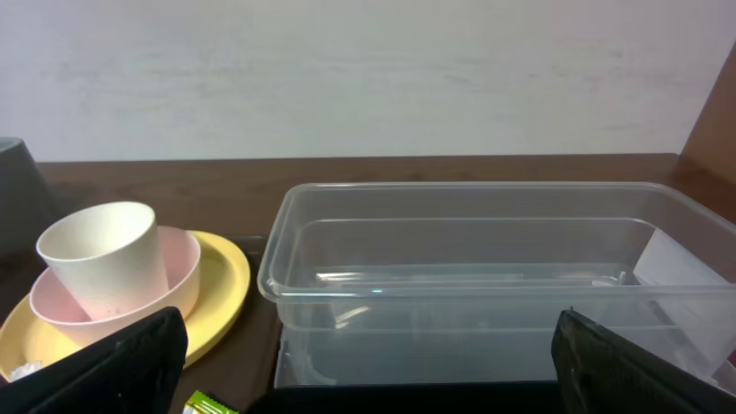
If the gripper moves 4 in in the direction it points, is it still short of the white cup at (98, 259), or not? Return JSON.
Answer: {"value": true}
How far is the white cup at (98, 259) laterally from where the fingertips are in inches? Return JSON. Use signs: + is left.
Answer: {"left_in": 7.0}
